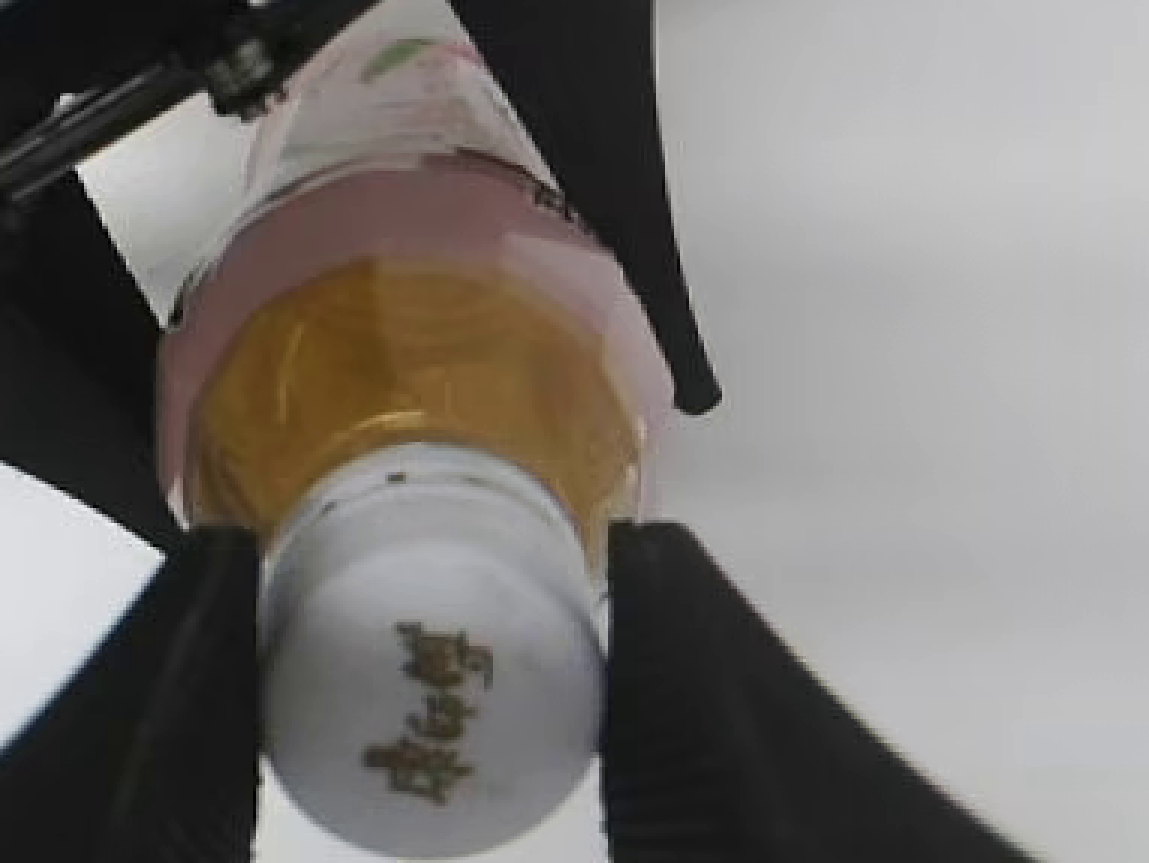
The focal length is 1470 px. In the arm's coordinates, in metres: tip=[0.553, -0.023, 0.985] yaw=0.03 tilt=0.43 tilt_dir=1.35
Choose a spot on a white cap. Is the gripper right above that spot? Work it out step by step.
White cap: pixel (431, 693)
Going straight down, the gripper lands at: (437, 637)
Offset right in the picture ≈ -0.002 m
Offset up in the picture ≈ -0.002 m
Picture right, in the arm's axes = (cos(yaw), sin(yaw)) = (cos(0.03), sin(0.03)) = (1.000, 0.030)
Picture up, in the arm's axes = (-sin(yaw), cos(yaw)) = (-0.030, 1.000)
Move = offset right · picture right + offset up · picture up = -0.002 · (1.000, 0.030) + (-0.002) · (-0.030, 1.000) = (-0.002, -0.002) m
New position = tip + move = (0.553, -0.023) + (-0.002, -0.002) = (0.551, -0.025) m
Length of the move = √((-0.002)² + (-0.002)²) = 0.003 m
Lined up (within 0.02 m)? 0.003 < 0.02, so yes
